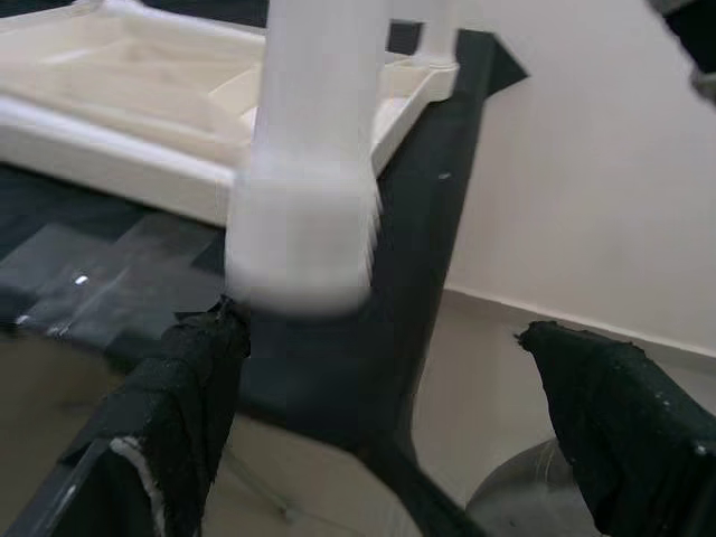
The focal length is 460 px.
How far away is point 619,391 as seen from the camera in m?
0.076

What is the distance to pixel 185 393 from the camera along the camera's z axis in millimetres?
69

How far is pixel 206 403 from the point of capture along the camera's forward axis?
3.01 inches

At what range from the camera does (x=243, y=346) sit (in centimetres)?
9.7

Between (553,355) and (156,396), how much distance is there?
76mm

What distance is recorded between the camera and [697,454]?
63 mm

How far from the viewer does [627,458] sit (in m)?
0.071

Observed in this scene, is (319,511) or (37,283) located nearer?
(37,283)

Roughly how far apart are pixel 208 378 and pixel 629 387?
70mm

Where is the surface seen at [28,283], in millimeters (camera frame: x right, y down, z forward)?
(-173, 4, 234)

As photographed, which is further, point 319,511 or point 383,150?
point 319,511

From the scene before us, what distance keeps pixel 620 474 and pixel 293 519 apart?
835 mm

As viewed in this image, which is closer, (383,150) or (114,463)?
(114,463)

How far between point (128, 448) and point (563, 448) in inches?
2.92

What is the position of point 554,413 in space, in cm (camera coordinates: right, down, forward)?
(3.8, 2.8, 9.1)

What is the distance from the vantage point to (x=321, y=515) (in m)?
0.796

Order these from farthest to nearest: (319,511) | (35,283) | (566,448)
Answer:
(319,511) > (35,283) > (566,448)

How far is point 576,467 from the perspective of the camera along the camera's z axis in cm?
8.2

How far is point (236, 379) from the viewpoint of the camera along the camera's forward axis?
9.4 centimetres

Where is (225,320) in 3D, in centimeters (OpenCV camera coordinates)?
(-2.8, 0.9, 9.2)

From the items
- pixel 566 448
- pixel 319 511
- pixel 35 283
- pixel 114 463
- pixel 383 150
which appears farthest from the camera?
pixel 319 511

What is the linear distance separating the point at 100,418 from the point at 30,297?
0.708 feet

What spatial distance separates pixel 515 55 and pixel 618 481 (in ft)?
2.848
